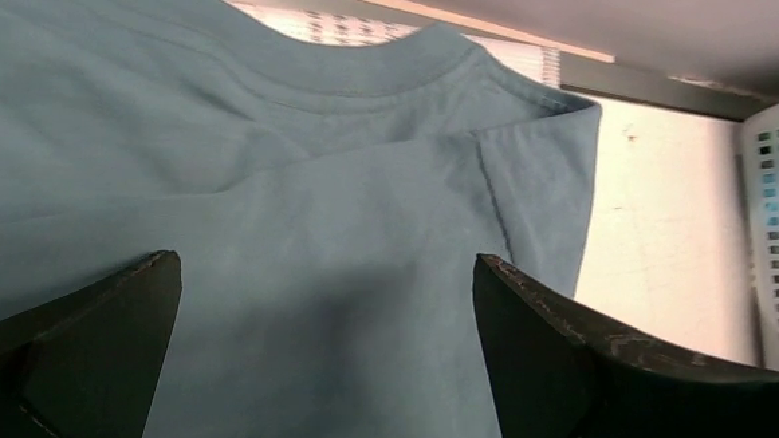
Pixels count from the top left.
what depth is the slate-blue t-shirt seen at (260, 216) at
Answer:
About 7.1 inches
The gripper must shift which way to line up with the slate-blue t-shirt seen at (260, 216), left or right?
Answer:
Left
